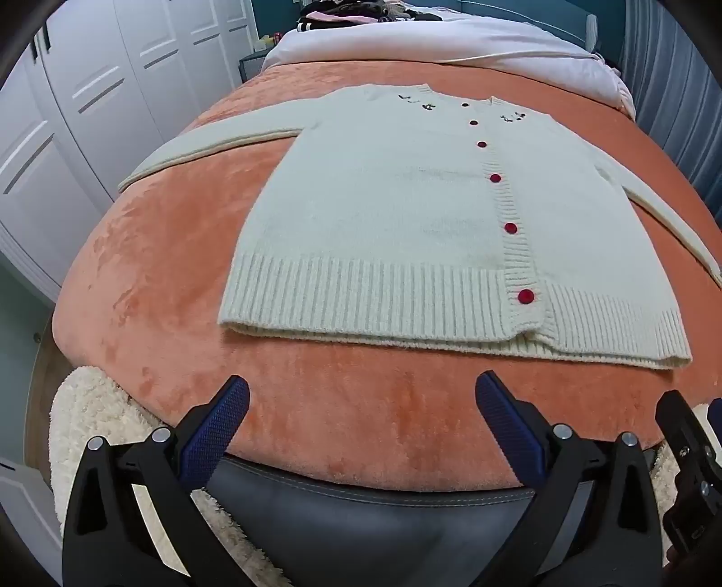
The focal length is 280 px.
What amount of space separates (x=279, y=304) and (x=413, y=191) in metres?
0.17

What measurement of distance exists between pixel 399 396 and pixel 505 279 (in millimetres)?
121

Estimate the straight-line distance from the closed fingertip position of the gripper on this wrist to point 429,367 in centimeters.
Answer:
7.0

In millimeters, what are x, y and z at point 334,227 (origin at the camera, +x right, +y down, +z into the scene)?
(-22, -58, 237)

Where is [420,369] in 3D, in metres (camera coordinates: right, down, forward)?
(0.041, 0.051, 0.181)

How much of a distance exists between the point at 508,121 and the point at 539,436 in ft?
1.68

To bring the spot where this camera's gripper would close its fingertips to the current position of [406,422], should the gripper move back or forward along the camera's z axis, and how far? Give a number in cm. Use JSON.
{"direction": "forward", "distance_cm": 3.5}

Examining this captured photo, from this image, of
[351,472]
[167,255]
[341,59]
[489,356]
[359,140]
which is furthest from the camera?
[341,59]

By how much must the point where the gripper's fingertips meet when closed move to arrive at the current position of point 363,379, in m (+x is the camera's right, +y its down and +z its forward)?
(0.002, 0.022, 0.050)

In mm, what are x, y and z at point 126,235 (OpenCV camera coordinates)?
(-319, -80, 273)

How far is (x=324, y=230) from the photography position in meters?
0.24

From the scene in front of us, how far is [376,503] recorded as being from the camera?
0.506 ft

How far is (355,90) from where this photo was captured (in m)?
0.43

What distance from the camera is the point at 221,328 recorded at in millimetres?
201

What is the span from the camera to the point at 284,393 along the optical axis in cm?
17.8

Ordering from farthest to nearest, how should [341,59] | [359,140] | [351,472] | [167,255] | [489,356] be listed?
1. [341,59]
2. [359,140]
3. [167,255]
4. [489,356]
5. [351,472]

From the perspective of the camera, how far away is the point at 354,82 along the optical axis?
534 millimetres

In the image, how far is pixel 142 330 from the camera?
0.651ft

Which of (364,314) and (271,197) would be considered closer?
(364,314)

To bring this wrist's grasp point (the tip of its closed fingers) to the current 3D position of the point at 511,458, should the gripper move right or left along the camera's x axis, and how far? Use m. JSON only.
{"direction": "right", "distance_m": 0.049}

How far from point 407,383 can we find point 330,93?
525 mm

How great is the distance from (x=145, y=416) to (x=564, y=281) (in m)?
0.39

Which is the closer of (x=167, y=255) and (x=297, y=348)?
(x=297, y=348)

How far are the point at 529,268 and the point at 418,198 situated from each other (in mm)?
122

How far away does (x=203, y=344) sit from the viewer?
194mm

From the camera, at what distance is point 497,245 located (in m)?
0.22

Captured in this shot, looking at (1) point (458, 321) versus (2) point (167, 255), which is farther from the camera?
(2) point (167, 255)
